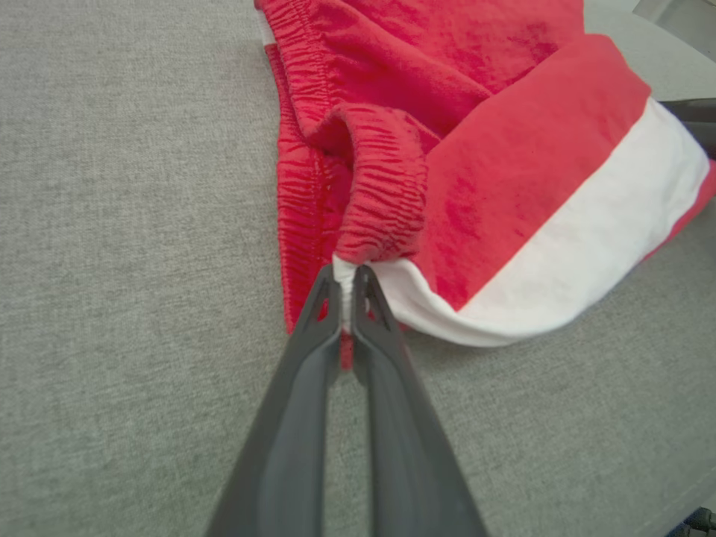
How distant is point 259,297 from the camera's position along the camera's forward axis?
0.12 m

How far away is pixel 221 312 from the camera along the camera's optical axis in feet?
0.38

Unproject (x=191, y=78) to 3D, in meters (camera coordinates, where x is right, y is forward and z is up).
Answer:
(-0.079, 0.164, 0.091)

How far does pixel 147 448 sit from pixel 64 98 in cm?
14.5

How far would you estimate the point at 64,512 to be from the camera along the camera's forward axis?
0.282 ft

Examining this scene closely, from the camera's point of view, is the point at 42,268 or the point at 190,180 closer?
the point at 42,268

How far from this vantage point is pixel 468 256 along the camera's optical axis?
0.12m

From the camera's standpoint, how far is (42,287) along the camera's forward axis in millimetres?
105

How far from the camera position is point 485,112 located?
0.467ft

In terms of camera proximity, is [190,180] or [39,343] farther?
[190,180]

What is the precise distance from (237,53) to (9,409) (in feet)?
0.59

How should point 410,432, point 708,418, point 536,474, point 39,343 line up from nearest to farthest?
point 410,432 < point 39,343 < point 536,474 < point 708,418

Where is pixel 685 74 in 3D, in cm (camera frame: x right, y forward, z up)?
(32.2, 35.3, 19.0)

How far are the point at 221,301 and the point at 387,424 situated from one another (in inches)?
2.95

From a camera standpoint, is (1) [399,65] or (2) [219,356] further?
(1) [399,65]

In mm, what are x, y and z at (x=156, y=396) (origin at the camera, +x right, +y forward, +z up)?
(-58, 102, -37)

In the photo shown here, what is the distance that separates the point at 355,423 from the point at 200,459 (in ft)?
0.15

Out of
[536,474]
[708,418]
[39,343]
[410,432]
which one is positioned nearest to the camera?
[410,432]

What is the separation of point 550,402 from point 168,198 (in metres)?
0.16

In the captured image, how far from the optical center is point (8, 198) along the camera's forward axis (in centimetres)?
11.4

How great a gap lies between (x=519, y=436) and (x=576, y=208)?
0.270 ft

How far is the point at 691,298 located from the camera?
7.25 inches

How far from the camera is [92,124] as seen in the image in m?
0.14
